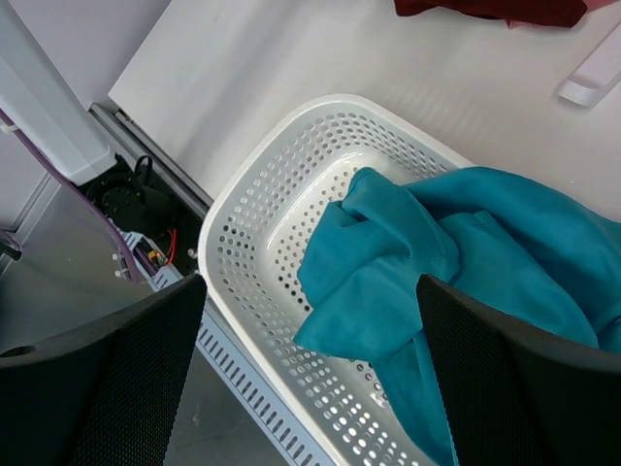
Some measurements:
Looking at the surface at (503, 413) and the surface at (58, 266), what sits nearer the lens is the surface at (503, 413).
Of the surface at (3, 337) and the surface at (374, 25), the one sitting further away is the surface at (3, 337).
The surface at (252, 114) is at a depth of 20.3 inches.
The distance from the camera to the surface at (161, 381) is 4.3 inches.
